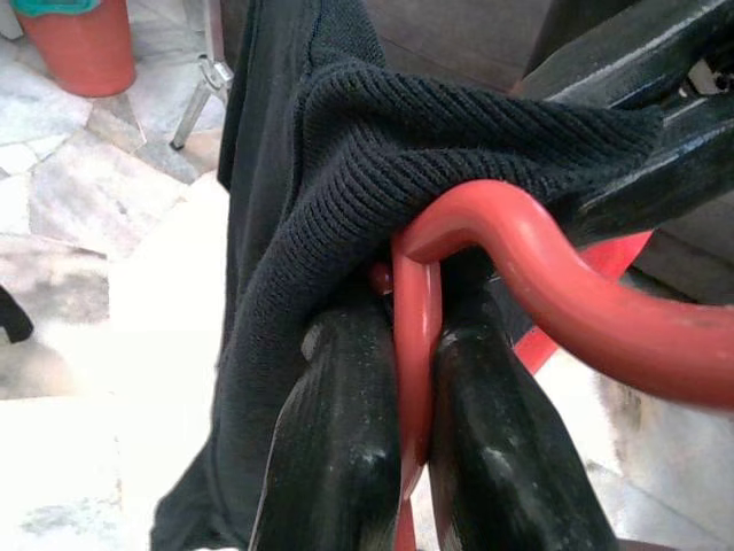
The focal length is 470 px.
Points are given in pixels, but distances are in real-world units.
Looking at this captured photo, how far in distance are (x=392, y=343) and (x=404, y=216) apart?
0.063 feet

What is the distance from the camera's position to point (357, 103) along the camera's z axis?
71mm

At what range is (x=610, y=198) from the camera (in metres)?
0.07

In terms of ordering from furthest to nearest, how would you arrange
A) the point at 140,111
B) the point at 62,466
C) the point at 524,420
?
1. the point at 140,111
2. the point at 62,466
3. the point at 524,420

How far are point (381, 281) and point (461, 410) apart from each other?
0.03 m

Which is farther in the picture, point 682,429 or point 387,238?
point 682,429

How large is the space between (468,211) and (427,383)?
0.03 metres

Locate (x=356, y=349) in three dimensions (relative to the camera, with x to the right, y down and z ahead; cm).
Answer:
(-0.2, 1.0, 6.6)

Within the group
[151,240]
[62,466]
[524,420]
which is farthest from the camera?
[151,240]

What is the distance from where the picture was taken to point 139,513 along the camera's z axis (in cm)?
69.9

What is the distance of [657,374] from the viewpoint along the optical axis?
2.13 inches

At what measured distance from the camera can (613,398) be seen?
3.320ft

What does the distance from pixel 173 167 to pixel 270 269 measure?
3.605 ft

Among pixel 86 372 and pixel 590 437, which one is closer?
pixel 86 372

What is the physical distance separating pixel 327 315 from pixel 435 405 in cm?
2.2

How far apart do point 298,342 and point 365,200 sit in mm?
38

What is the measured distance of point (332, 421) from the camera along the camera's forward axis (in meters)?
0.06

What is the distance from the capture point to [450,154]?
6.6 centimetres

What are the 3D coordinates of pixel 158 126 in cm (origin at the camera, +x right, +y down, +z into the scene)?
(-51.4, -36.7, 112.6)

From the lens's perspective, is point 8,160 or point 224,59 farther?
point 8,160

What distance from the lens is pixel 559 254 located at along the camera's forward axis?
0.06 meters

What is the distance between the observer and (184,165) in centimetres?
107.1

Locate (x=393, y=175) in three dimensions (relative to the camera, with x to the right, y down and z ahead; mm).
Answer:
(3, -15, 68)
